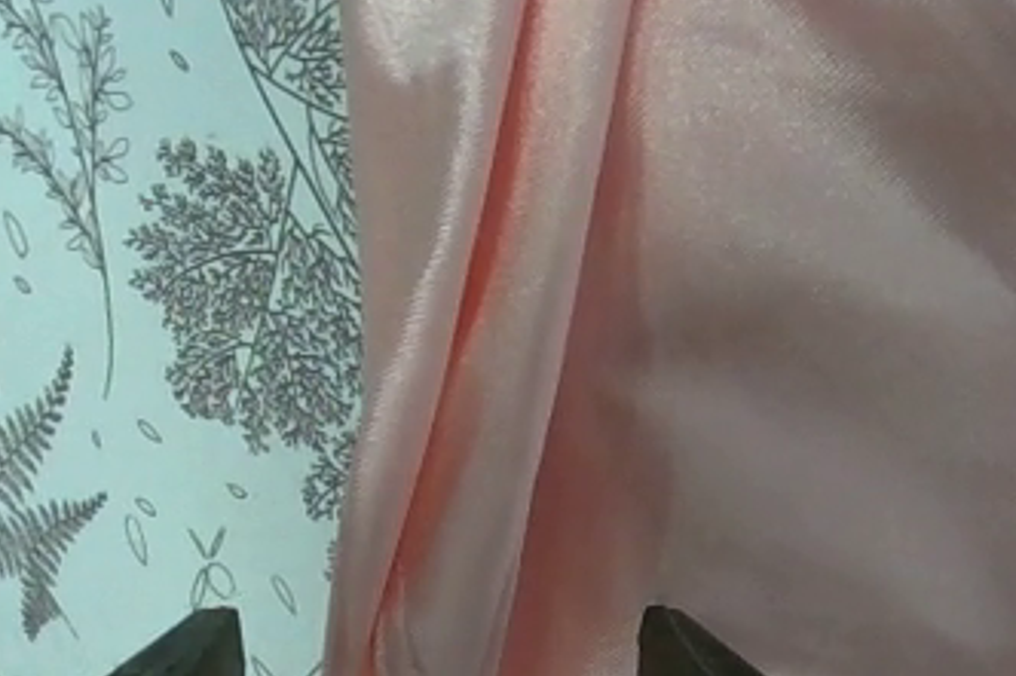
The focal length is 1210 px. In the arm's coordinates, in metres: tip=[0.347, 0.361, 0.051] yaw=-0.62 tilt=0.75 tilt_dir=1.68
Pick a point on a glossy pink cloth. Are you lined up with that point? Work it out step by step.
Glossy pink cloth: pixel (892, 139)
Where the gripper would land, going straight down: (475, 608)
Offset right in the picture ≈ 0.041 m
Offset up in the picture ≈ 0.059 m
Picture right, in the arm's axes = (cos(yaw), sin(yaw)) = (cos(-0.62), sin(-0.62)) = (0.814, -0.581)
Picture up, in the arm's axes = (-sin(yaw), cos(yaw)) = (0.581, 0.814)
Move = offset right × picture right + offset up × picture up = 0.041 × (0.814, -0.581) + 0.059 × (0.581, 0.814) = (0.068, 0.024) m
Goal = tip + move = (0.347, 0.361) + (0.068, 0.024) = (0.415, 0.385) m
Length of the move = √(0.068² + 0.024²) = 0.072 m
Lined up (within 0.02 m)? 0.072 ≥ 0.02, so no
